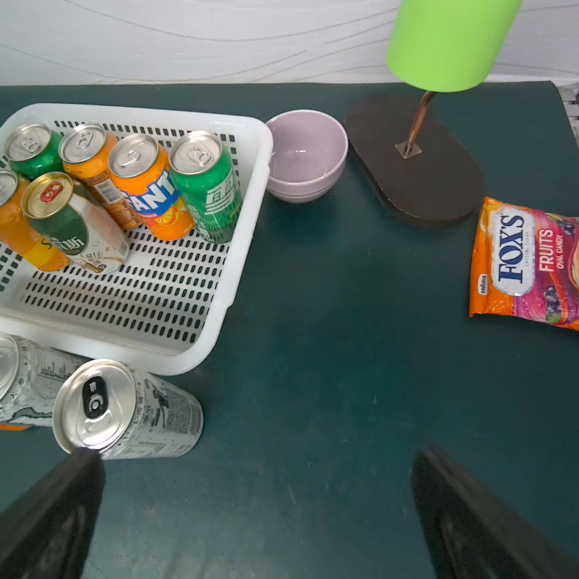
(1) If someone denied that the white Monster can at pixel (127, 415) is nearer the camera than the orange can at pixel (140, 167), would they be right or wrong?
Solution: wrong
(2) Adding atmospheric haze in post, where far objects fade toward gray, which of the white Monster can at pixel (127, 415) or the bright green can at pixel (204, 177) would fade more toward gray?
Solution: the bright green can
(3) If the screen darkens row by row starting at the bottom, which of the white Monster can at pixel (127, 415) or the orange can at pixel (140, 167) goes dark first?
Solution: the white Monster can
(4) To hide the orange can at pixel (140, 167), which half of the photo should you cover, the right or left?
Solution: left
